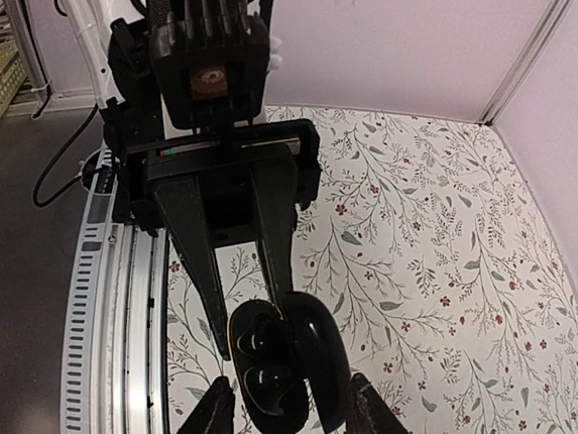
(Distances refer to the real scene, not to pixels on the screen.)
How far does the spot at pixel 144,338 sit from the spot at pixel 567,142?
About 81.0 cm.
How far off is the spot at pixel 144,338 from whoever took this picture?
About 36.6 cm.
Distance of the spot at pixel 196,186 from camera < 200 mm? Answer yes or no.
Yes.
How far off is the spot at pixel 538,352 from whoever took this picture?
About 42.3 cm.
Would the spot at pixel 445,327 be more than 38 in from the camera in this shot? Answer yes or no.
No.
